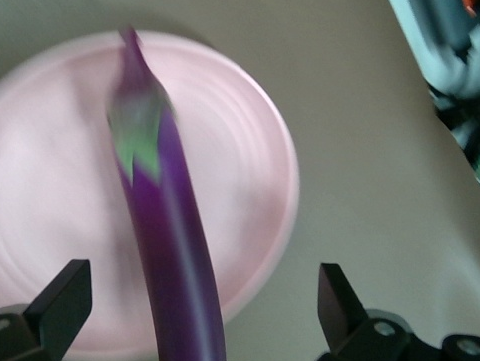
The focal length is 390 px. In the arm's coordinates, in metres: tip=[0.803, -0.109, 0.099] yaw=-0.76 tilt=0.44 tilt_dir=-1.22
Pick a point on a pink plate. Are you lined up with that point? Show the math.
Pink plate: at (32, 199)
Spot straight below the gripper: (178, 238)
Offset right in the image ~ -0.069 m
Offset up in the image ~ 0.016 m
Image right, in the arm's axes = (cos(yaw), sin(yaw)) = (cos(-0.76), sin(-0.76)) = (0.725, -0.689)
Image up, in the arm's axes = (-sin(yaw), cos(yaw)) = (0.689, 0.725)
Move = offset right * image right + offset up * image up = -0.069 * (0.725, -0.689) + 0.016 * (0.689, 0.725) = (-0.039, 0.059) m
Target = tip + move = (0.803, -0.109) + (-0.039, 0.059) = (0.764, -0.050) m
Distance to move = sqrt((-0.039)**2 + 0.059**2) = 0.071 m
Lined up (within 0.02 m)? 0.071 >= 0.02, so no
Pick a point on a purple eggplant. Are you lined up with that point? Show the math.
Purple eggplant: at (150, 156)
Spot straight below the gripper: (178, 238)
Offset right in the image ~ -0.009 m
Offset up in the image ~ 0.045 m
Image right, in the arm's axes = (cos(yaw), sin(yaw)) = (cos(-0.76), sin(-0.76)) = (0.725, -0.689)
Image up, in the arm's axes = (-sin(yaw), cos(yaw)) = (0.689, 0.725)
Move = offset right * image right + offset up * image up = -0.009 * (0.725, -0.689) + 0.045 * (0.689, 0.725) = (0.024, 0.039) m
Target = tip + move = (0.803, -0.109) + (0.024, 0.039) = (0.827, -0.070) m
Distance to move = sqrt(0.024**2 + 0.039**2) = 0.046 m
Lined up (within 0.02 m)? 0.046 >= 0.02, so no
